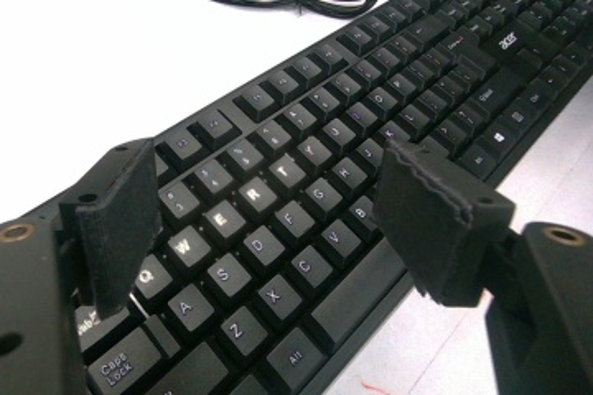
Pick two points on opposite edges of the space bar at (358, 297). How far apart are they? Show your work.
True size ≈ 1.6 cm
Opposite edges: (341, 281), (371, 310)
Size in pixels = sqrt((371 - 341)^2 + (310 - 281)^2) = 42 px
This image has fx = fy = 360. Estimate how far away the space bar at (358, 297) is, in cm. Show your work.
Depth = focal length * true size / size in pixels = 360 * 1.6 / 42 = 13.7 cm
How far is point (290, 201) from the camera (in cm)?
15.7
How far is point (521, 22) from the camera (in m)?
0.253
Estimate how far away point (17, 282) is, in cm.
6.1
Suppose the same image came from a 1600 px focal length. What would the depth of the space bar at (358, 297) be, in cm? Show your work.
Depth = focal length * true size / size in pixels = 1600 * 1.6 / 42 = 61.0 cm
